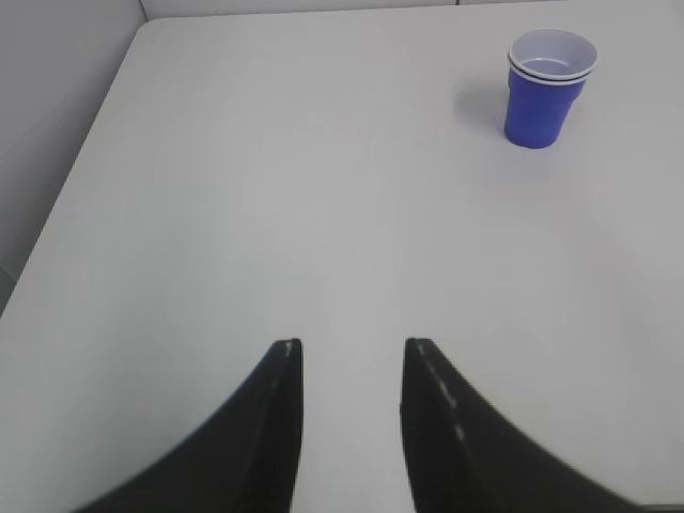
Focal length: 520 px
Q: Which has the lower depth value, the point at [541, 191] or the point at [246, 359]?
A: The point at [246, 359]
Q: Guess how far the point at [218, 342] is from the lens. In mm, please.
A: Approx. 387 mm
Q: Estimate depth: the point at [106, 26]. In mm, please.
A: Approx. 609 mm
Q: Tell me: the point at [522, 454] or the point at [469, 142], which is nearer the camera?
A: The point at [522, 454]
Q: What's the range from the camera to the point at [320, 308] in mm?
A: Approx. 401 mm
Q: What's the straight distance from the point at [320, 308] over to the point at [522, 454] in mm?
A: Approx. 331 mm
